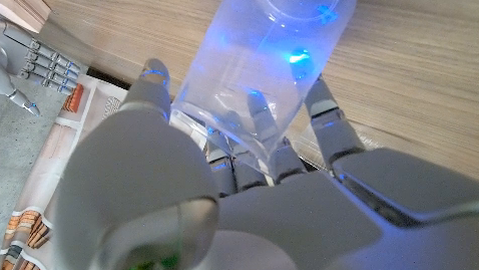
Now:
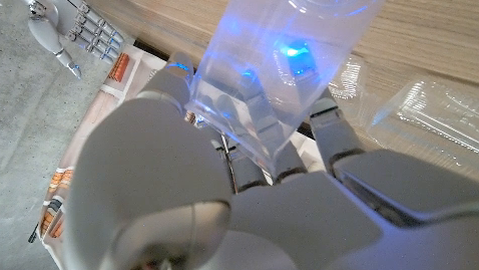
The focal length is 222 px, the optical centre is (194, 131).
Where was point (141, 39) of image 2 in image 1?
[95, 68]
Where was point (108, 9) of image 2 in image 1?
[59, 45]
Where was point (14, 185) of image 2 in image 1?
out of view
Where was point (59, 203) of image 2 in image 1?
[19, 248]
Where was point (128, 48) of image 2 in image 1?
[82, 78]
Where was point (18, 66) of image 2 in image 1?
out of view
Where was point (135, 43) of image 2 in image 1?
[89, 72]
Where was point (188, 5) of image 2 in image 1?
[135, 51]
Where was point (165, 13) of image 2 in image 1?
[115, 53]
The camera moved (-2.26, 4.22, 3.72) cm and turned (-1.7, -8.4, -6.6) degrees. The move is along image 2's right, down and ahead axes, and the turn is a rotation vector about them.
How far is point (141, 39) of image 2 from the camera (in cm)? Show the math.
In image 1: (95, 68)
Lens distortion: small, but non-square pixels can throw off triangulation
Depth ≈ 92.0 cm
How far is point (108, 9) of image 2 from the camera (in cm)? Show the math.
In image 1: (59, 45)
Lens distortion: small, but non-square pixels can throw off triangulation
Depth ≈ 79.2 cm
